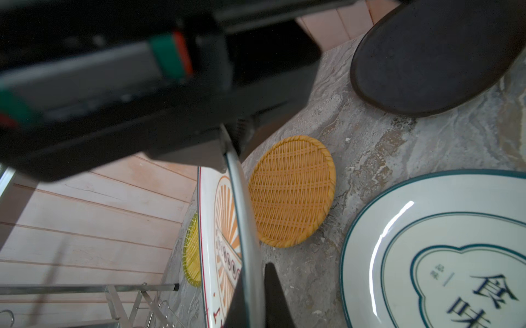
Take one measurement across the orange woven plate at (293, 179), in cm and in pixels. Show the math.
True size: about 16.9 cm
Opposite edges: (284, 139), (304, 240)
Apparent size = sqrt((304 - 284)^2 + (240 - 139)^2) = 103 px
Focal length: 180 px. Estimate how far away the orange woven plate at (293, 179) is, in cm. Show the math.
Depth = focal length * true size / apparent size = 180 * 16.9 / 103 = 29.5 cm
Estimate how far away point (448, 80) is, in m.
0.208
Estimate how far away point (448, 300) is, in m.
0.155
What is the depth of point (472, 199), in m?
0.162
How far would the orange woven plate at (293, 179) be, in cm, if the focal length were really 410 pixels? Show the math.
Depth = focal length * true size / apparent size = 410 * 16.9 / 103 = 67.3 cm
